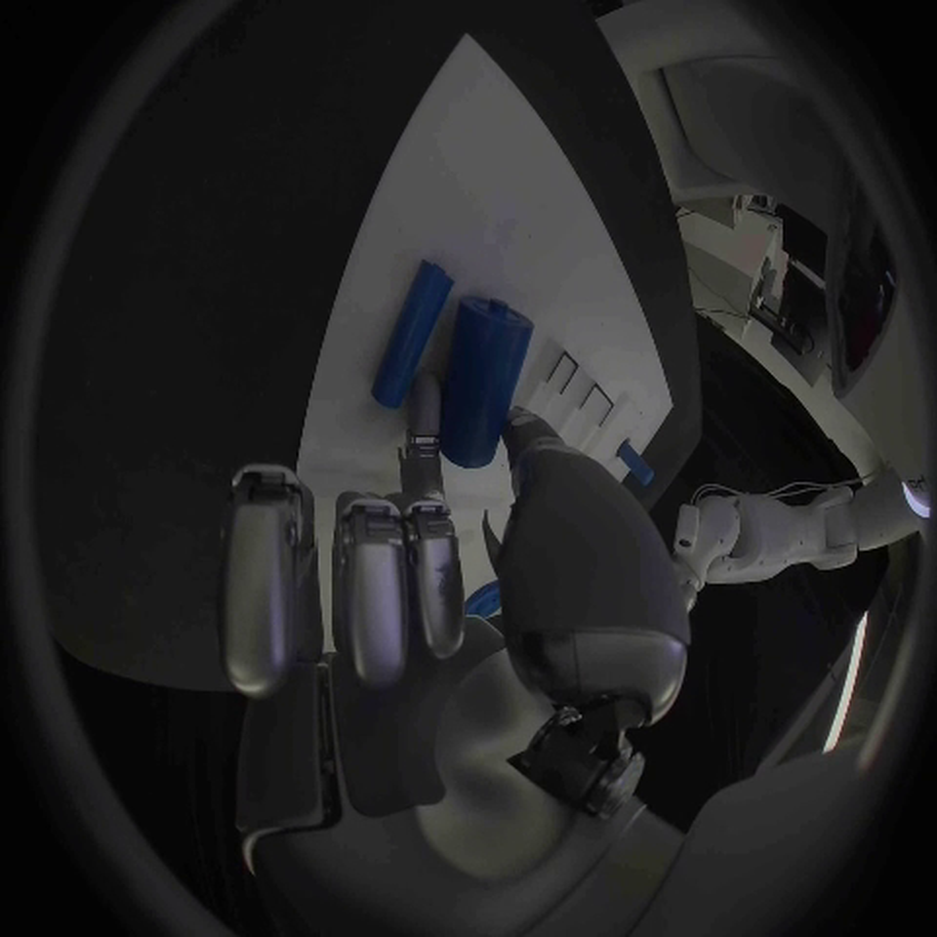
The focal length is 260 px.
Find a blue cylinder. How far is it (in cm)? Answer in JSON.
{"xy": [488, 342], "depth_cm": 9.9}
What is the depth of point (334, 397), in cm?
11.3
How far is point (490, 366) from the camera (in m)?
0.104
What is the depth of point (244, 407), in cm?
9.6
